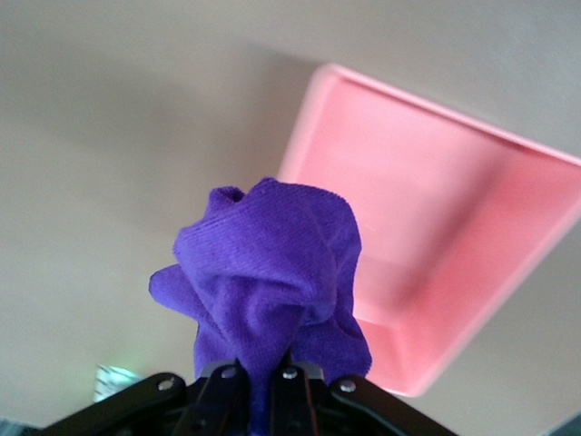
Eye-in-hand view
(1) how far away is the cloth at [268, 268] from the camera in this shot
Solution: That's 5.4 in.
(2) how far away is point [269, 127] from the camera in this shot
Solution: That's 14.6 in.
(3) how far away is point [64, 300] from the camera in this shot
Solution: That's 20.5 in.
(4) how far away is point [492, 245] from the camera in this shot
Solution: That's 14.8 in.
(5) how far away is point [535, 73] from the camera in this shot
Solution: That's 13.0 in.
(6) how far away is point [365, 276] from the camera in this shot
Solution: That's 18.2 in.
